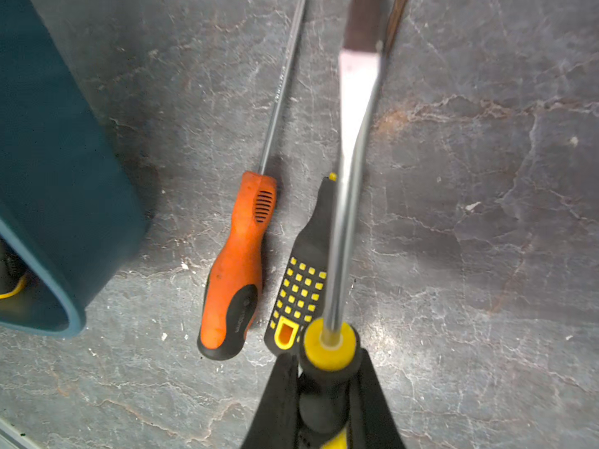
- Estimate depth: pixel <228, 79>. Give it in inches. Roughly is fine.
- 6 in.
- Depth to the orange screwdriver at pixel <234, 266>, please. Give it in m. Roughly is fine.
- Maybe 0.15 m.
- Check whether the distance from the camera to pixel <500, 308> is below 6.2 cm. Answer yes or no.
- no
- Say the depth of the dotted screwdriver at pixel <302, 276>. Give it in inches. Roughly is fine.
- Somewhere near 5 in.
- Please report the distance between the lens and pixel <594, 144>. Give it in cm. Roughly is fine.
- 11 cm, roughly.
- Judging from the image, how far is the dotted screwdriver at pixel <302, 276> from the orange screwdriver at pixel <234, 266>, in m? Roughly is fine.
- Best guess: 0.04 m.
